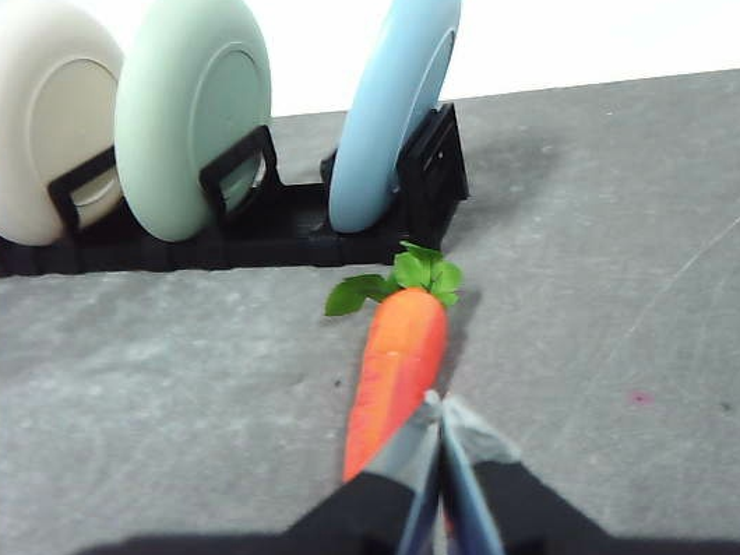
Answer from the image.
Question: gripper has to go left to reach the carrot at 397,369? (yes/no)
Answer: yes

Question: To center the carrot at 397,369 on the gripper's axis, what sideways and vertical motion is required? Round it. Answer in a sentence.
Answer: The in-plane displacement from the gripper axis to the carrot at 397,369 amounts to 2 centimeters to the left and 7 centimeters down.

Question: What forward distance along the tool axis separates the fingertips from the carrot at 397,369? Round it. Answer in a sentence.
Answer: To be level with the carrot at 397,369, the gripper must still advance 15 centimeters.

